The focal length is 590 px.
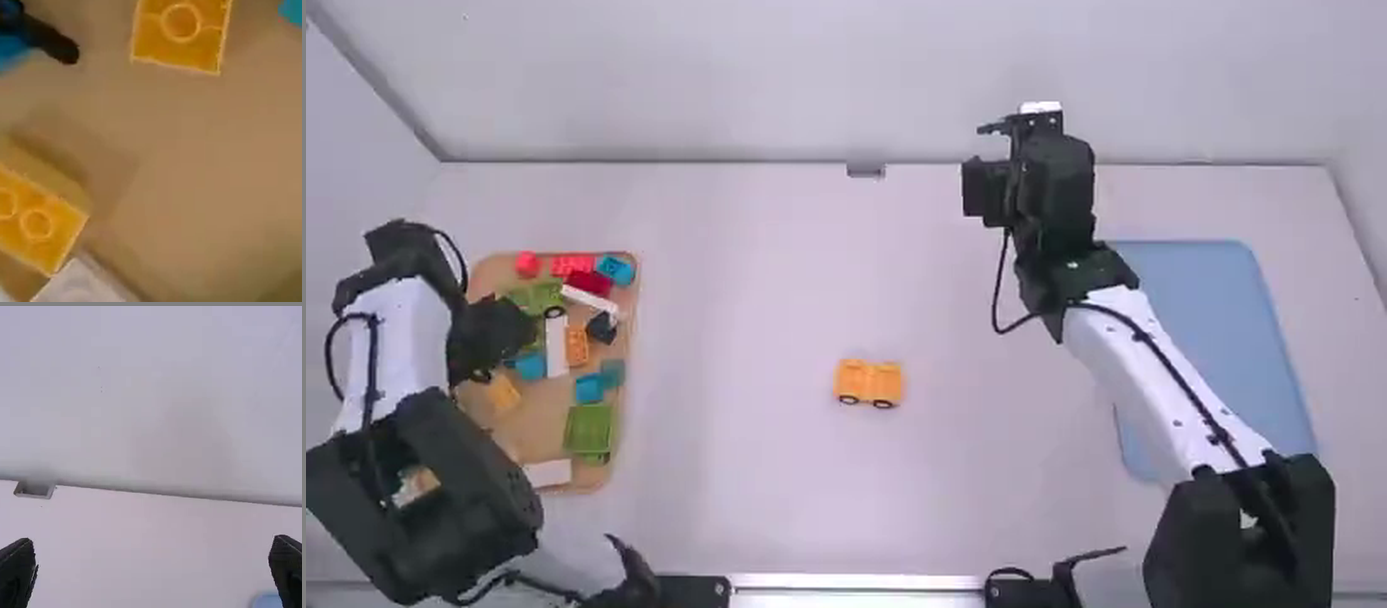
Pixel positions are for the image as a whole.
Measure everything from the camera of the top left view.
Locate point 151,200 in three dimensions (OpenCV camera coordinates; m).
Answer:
(0.001, 0.020, 0.251)

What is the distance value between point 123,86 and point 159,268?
80 mm

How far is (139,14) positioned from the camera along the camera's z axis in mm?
202

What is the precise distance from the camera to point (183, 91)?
234mm

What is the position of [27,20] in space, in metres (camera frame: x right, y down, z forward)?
(-0.046, -0.049, 0.221)

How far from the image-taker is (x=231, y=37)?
223 millimetres

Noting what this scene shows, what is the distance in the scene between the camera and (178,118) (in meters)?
0.238

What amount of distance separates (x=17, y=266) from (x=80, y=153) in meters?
0.060

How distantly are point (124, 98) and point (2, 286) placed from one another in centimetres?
9.9

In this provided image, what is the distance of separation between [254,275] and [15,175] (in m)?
0.106

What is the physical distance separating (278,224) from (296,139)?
0.121 feet

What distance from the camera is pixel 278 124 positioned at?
0.230 m

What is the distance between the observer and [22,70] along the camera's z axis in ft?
0.801

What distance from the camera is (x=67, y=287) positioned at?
0.259 m

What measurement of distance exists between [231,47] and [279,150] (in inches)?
1.79

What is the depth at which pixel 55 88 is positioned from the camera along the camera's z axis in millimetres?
244

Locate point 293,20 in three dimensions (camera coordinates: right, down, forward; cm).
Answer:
(5.1, -4.6, 20.2)

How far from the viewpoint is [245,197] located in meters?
0.243
